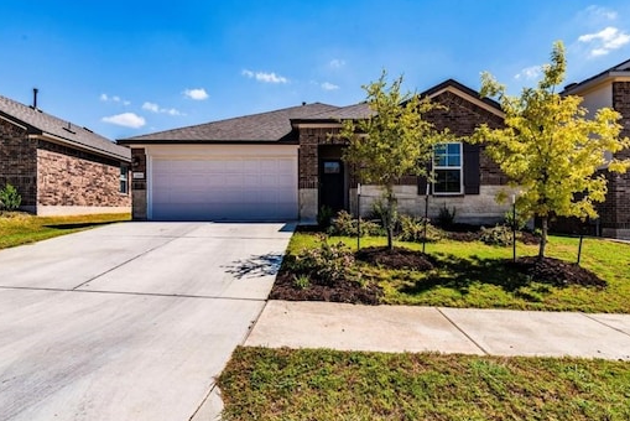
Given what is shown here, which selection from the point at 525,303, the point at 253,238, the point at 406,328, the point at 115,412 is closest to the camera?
the point at 115,412

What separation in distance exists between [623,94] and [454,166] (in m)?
6.08

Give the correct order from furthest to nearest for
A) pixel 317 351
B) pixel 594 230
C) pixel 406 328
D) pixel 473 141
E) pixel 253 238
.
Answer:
pixel 594 230, pixel 253 238, pixel 473 141, pixel 406 328, pixel 317 351

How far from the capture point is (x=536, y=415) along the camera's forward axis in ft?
9.51

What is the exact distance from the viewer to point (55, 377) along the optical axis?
339 centimetres

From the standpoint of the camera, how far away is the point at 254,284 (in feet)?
21.1

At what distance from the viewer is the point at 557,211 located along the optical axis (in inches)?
282

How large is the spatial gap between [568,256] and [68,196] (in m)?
19.3

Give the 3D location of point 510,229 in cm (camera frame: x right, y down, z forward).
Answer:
(614, 60, 1107)

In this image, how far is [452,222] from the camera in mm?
12448

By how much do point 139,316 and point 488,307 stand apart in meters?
5.23

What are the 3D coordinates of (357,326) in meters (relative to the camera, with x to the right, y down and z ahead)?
(0.56, 1.51, 4.70)

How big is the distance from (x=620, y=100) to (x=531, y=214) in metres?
8.33

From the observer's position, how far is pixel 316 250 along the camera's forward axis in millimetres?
7498

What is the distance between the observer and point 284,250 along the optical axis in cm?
881

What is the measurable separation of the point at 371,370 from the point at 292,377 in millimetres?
765

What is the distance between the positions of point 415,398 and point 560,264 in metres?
6.13

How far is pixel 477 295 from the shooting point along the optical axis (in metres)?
6.18

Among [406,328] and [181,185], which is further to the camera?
[181,185]

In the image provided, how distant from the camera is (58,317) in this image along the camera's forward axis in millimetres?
4820

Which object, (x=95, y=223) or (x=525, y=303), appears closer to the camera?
(x=525, y=303)

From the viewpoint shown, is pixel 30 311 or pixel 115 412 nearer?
pixel 115 412

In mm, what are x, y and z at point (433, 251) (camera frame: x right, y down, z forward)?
(2971, 1029, 8855)
